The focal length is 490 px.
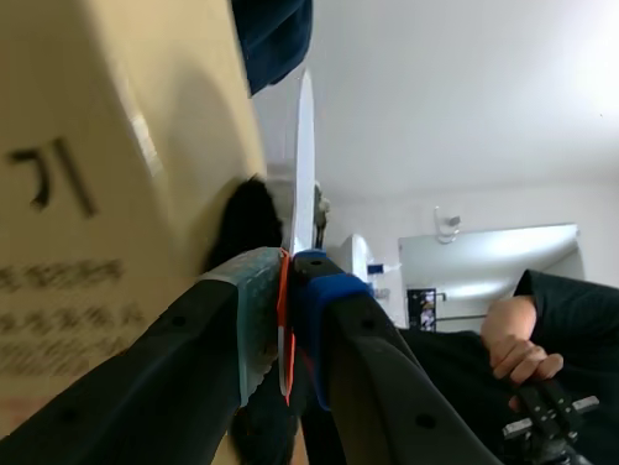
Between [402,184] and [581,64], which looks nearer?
[581,64]

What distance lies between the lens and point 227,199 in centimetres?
16.3

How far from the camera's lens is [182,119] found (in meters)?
0.134

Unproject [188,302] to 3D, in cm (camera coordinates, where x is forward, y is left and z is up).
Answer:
(9.3, 2.3, -1.3)

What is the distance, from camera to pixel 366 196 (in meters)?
2.394

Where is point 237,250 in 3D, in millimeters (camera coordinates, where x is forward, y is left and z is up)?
(155, 23, -6)

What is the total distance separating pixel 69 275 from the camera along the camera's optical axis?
13.3cm

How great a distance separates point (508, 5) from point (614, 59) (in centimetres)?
43.5

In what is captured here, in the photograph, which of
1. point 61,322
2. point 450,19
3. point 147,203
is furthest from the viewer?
point 450,19

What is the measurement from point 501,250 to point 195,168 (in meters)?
2.555

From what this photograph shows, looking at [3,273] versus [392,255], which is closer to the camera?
[3,273]

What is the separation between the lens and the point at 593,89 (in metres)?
1.513

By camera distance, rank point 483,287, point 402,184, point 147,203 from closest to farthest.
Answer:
1. point 147,203
2. point 402,184
3. point 483,287

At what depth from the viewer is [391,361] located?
0.077 m

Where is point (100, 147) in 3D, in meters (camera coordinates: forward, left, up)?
(0.112, 0.047, 0.019)

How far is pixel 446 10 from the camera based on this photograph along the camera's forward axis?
1218mm

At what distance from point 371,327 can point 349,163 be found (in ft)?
6.503

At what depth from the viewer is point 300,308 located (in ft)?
0.368

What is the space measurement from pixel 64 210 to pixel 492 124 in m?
1.813

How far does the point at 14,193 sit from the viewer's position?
0.120 meters

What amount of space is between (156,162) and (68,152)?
19mm

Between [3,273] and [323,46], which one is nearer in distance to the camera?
[3,273]

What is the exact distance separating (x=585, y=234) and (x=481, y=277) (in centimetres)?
70.2
